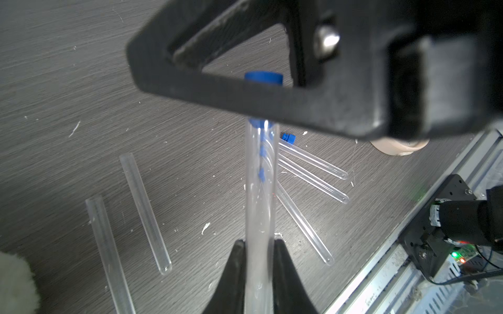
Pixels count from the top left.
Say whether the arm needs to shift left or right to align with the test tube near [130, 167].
Left.
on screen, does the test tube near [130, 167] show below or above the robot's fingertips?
Above.
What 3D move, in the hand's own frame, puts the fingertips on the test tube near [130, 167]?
6.6 inches to the left; 1.4 inches down; 5.5 inches forward.
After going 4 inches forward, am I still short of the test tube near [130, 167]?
Yes.
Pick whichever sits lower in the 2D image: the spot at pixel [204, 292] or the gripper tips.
The spot at pixel [204, 292].
